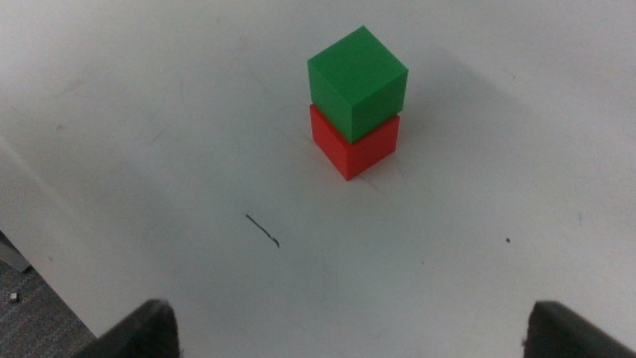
Pixel column 436, row 315 or pixel column 427, row 97: which one is farther away from the camera? Answer in JSON.
Answer:
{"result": "pixel column 427, row 97"}
Which one is more in the foreground, pixel column 522, row 333 or pixel column 114, row 9? Answer in JSON.
Answer:
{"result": "pixel column 522, row 333"}
Which is nearer in depth, pixel column 434, row 34 or pixel column 238, row 218? Answer in JSON.
Answer:
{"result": "pixel column 238, row 218"}
What is the depth value of pixel column 48, row 173 in cm? Answer in JSON.
Answer:
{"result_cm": 47.6}
I need the actual distance from pixel column 434, row 34 to pixel column 114, row 9, not the on-screen one. Report lengths in cm. Answer in JSON.
Answer:
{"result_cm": 30.6}
Find the distance between pixel column 436, row 315 and pixel column 48, row 173. Report lengths in cm. Answer in JSON.
Answer:
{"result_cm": 33.1}
